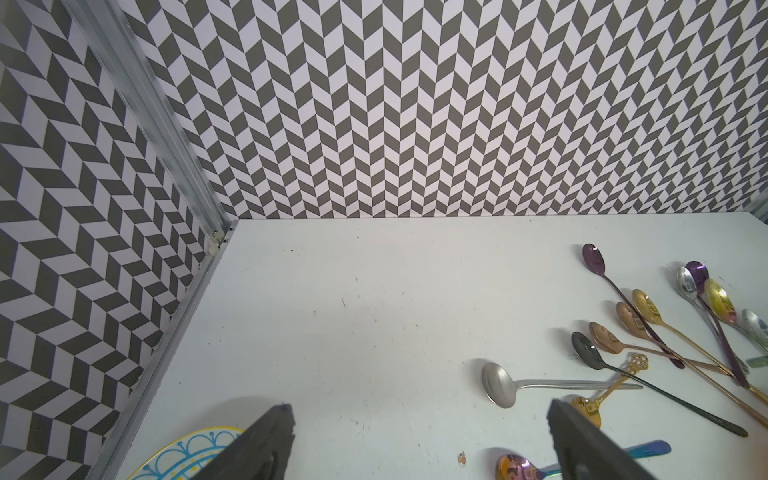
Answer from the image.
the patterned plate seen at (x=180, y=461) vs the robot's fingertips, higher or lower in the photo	Lower
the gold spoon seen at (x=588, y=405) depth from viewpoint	31.1 cm
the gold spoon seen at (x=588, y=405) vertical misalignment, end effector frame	Down 19.7 cm
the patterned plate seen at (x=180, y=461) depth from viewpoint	25.9 cm
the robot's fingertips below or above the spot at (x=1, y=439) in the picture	Above
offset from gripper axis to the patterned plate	Left 21.8 cm / down 19.5 cm
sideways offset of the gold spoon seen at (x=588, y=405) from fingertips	Right 21.3 cm
